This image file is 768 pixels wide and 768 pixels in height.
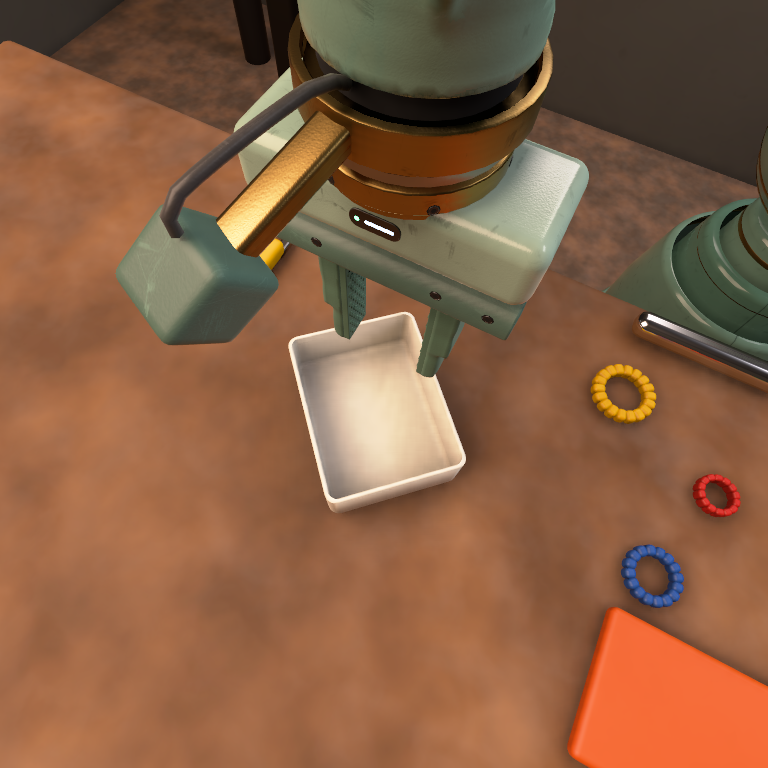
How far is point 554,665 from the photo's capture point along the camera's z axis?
322mm

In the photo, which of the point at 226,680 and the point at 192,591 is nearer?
the point at 226,680

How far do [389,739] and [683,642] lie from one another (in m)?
0.204

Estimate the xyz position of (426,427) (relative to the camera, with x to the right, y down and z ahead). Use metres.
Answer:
(0.034, 0.035, 0.384)

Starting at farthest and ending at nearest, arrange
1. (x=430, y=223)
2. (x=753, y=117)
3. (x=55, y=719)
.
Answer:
(x=753, y=117) → (x=55, y=719) → (x=430, y=223)

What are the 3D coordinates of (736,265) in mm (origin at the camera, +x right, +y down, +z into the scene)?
(578, -194, 788)

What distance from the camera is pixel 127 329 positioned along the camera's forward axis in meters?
0.412

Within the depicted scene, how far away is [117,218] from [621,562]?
52.8 cm

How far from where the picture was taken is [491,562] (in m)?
0.347

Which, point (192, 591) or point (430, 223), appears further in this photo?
point (192, 591)

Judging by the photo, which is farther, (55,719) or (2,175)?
(2,175)

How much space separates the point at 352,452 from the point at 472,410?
4.10 inches

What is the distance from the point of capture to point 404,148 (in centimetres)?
11.5

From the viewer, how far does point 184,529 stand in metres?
0.348

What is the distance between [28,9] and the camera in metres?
1.699

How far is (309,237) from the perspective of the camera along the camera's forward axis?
0.183m

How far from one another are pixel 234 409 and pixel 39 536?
15.9 cm

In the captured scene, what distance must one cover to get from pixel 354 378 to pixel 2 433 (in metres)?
0.275

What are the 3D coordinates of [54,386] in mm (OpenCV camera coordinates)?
(-266, 2, 388)

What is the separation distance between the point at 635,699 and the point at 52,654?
37.6 centimetres

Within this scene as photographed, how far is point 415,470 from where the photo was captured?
0.369 meters

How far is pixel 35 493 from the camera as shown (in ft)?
1.161

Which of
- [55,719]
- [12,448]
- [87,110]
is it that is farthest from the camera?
[87,110]
